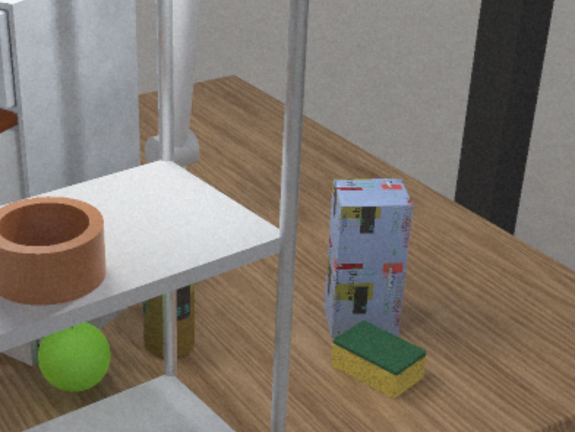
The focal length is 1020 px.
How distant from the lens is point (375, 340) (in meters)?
1.228

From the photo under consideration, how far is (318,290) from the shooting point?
1.395 m

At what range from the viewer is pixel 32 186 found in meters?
1.096

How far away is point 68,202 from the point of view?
860 mm

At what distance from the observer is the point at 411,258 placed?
1.483 metres

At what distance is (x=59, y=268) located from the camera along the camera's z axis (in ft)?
2.604
